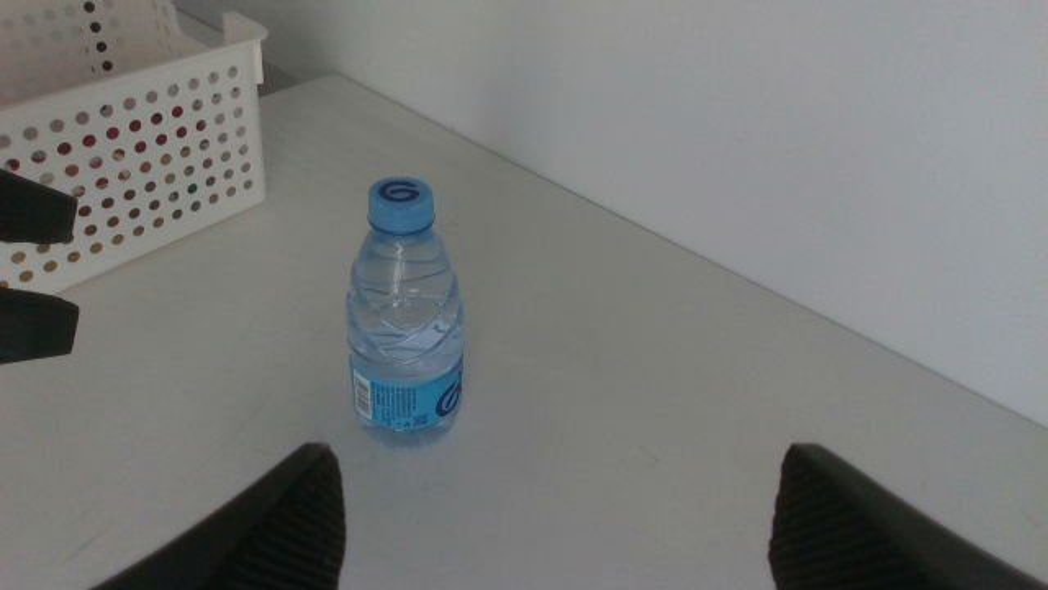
> Find the distance between the bottle and the camera. Use inches. Leave out the unit.
14
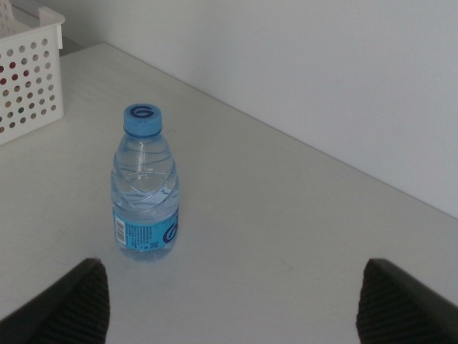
> Find the distance between the bottle and the camera. Use inches. Leave out the unit.
14
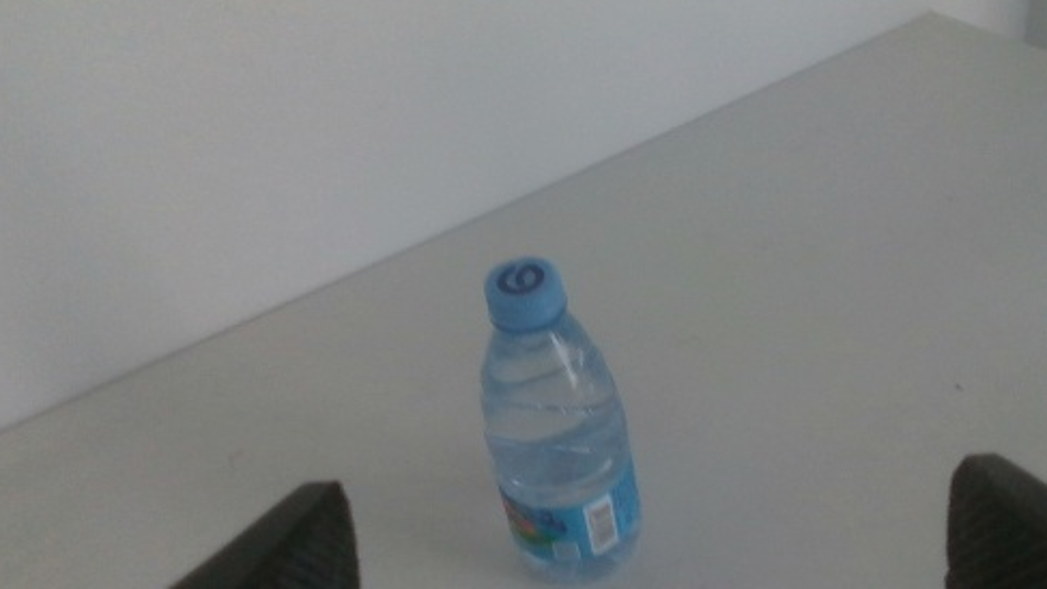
> Find the distance between the bottle and the camera. Use inches. Leave out the unit.
16
